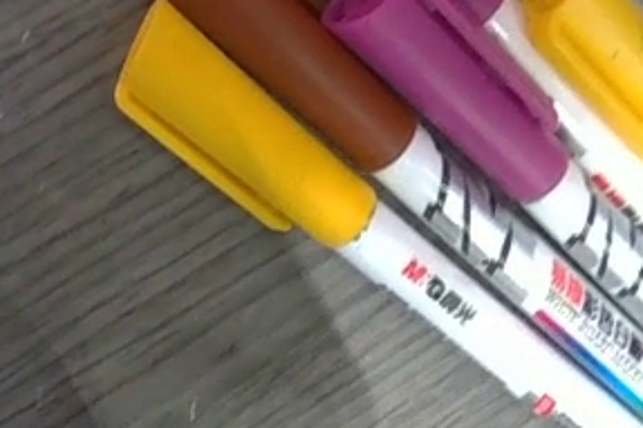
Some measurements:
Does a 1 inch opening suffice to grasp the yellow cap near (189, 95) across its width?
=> yes
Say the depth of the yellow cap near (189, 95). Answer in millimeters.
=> 125 millimeters
